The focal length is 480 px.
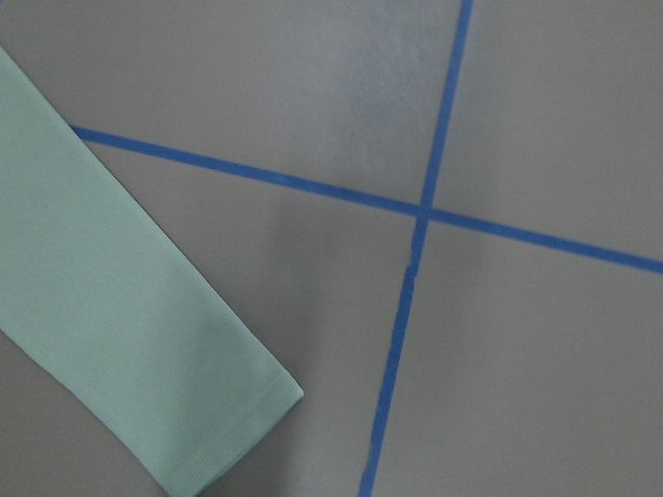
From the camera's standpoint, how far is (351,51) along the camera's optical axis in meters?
0.409

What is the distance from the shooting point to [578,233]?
0.387 metres

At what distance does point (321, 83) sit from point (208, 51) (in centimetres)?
10.1

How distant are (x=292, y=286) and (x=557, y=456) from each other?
0.240 meters

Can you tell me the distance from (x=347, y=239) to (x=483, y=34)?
0.214 m

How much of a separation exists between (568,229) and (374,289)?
165mm

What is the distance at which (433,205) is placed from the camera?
390 mm

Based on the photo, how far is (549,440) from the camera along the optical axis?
364 millimetres

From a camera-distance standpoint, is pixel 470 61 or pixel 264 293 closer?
pixel 264 293

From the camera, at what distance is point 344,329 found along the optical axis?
1.233 feet

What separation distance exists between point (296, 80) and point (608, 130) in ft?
0.868

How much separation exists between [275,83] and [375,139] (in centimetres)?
9.8

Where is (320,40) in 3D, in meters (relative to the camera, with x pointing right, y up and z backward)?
(-0.010, 0.177, -0.411)

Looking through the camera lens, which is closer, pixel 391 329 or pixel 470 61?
pixel 391 329

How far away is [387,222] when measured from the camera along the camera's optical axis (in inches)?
15.27

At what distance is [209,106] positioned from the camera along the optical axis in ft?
1.321

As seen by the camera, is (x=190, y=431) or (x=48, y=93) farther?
(x=48, y=93)

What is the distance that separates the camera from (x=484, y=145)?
0.397 meters

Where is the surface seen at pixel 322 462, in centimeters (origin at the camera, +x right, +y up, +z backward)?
(-0.8, -16.3, -36.1)

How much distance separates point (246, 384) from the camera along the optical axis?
0.369m

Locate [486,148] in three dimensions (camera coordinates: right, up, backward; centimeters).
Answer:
(12.7, 8.2, -39.7)
